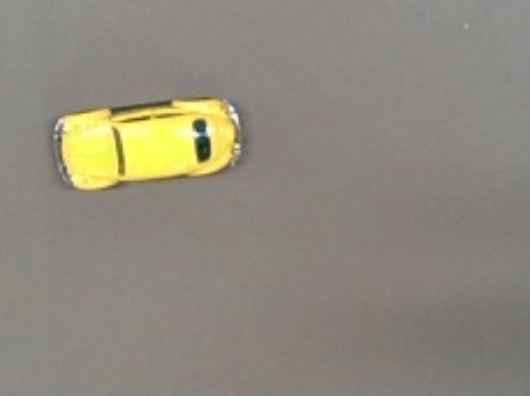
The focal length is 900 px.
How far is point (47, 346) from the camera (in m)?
0.579
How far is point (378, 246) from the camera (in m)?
0.575
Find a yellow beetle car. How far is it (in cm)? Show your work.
Position in the image: (107, 149)
Opposite edges: (55, 154), (241, 132)
Apparent size = sqrt((241 - 55)^2 + (154 - 132)^2) = 187 px
Actual size: about 11.2 cm
Distance from the camera = focal length * actual size / apparent size = 900 * 11.2 / 187 = 53.9 cm
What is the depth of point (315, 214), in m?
0.570
